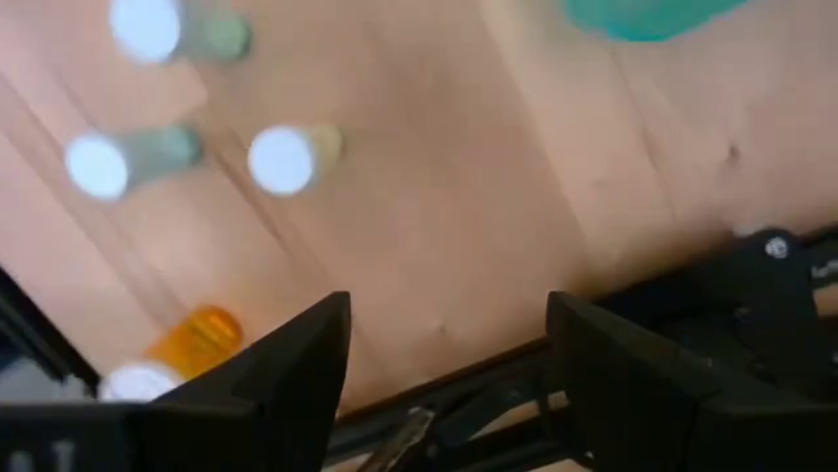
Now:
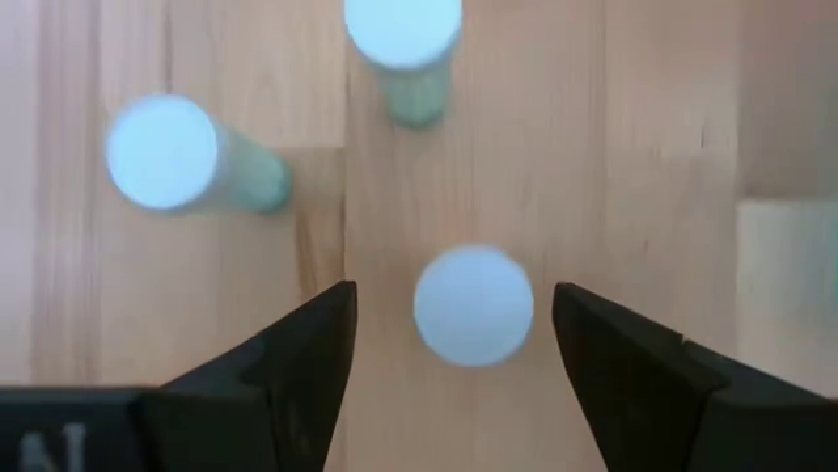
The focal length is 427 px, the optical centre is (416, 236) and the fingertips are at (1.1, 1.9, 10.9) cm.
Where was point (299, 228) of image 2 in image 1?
[220, 162]
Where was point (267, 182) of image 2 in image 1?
[177, 146]
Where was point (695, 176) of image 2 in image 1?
out of view
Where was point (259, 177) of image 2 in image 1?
[169, 147]
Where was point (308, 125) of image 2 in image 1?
[182, 97]
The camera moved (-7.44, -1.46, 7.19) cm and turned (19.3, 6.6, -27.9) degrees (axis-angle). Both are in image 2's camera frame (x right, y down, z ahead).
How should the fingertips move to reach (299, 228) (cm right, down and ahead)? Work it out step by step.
In image 1: (220, 162)
Lens distortion: small
Without the rotation = (220, 162) rotated by (-19.3, -6.6, 27.9) degrees = (193, 204)
Shift in x = 193 - 299 = -106 px
Pixels from centre = 193 - 416 = -223 px
Depth = (focal length · move right - pixels from centre · move ahead) / shift = (427 · (-7.44) - (-223) · 7.19) / (-106) = (-3176.88 - (-1603.37)) / (-106) = -1573.51 / (-106) = 14.8 cm
Right of the camera = (x - centre x) · depth / focal length = (299 - 416) · 14.8 / 427 = -4.1 cm
Down from the camera = (y - centre y) · depth / focal length = (228 - 236) · 14.8 / 427 = -0.3 cm
Offset = (right, down, depth) - fingertips = (-4.1, -0.3, 14.8) - (1.1, 1.9, 10.9) = (-5.2, -2.2, 3.9) cm
If I closed now, would that point be between the fingertips? no
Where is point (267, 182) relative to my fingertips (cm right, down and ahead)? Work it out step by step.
In image 1: (177, 146)
Lens distortion: small
Without the rotation = (177, 146) rotated by (-19.3, -6.6, 27.9) degrees = (164, 171)
Shift in x = 164 - 267 = -103 px
Pixels from centre = 164 - 416 = -252 px
Depth = (focal length · move right - pixels from centre · move ahead) / shift = (427 · (-7.44) - (-252) · 7.19) / (-103) = (-3176.88 - (-1811.88)) / (-103) = -1365 / (-103) = 13.3 cm
Right of the camera = (x - centre x) · depth / focal length = (267 - 416) · 13.3 / 427 = -4.6 cm
Down from the camera = (y - centre y) · depth / focal length = (182 - 236) · 13.3 / 427 = -1.7 cm
Offset = (right, down, depth) - fingertips = (-4.6, -1.7, 13.3) - (1.1, 1.9, 10.9) = (-5.7, -3.6, 2.4) cm
If I closed now, would that point be between the fingertips? no
